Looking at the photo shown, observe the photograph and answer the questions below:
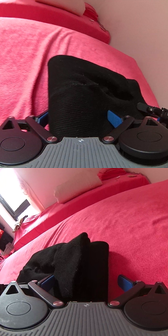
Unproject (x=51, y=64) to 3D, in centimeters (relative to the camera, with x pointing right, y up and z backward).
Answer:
(-5.8, 3.6, -16.5)

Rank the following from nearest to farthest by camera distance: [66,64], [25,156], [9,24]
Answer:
[25,156] → [66,64] → [9,24]

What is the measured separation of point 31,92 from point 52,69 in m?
0.055

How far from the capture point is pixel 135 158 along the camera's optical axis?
0.042 metres

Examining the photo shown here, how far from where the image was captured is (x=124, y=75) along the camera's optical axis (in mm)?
413

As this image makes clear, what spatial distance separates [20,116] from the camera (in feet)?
0.381

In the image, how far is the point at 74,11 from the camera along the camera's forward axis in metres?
0.706

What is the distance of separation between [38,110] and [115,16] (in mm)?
1398

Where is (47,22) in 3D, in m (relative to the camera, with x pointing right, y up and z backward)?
(-0.277, 0.491, -0.607)

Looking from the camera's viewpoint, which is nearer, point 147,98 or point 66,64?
point 66,64

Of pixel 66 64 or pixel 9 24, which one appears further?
pixel 9 24

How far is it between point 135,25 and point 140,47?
0.294 meters

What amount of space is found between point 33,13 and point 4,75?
66.4cm

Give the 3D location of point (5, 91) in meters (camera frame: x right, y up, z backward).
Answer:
(-0.133, -0.011, -0.125)

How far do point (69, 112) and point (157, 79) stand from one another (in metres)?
0.897

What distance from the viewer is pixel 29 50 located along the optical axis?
0.197 meters

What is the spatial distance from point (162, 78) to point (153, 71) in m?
0.110

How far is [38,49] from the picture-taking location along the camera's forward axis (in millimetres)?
214

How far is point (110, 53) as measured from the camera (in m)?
0.451

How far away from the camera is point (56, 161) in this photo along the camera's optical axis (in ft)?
0.129

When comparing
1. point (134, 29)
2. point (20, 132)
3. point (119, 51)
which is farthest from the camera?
point (134, 29)

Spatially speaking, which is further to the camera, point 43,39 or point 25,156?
point 43,39

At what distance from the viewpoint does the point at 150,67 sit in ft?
2.433
